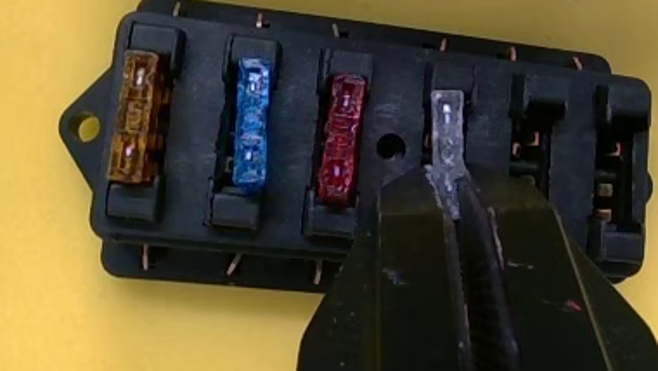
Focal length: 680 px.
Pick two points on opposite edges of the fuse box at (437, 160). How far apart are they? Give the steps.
Physical size ≈ 10.2 cm
Edge pixels: (62, 129), (650, 179)
Apparent size = sqrt((650 - 62)^2 + (179 - 129)^2) = 590 px
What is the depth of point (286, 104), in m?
0.104
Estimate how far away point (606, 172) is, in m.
0.114
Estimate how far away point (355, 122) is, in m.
0.101
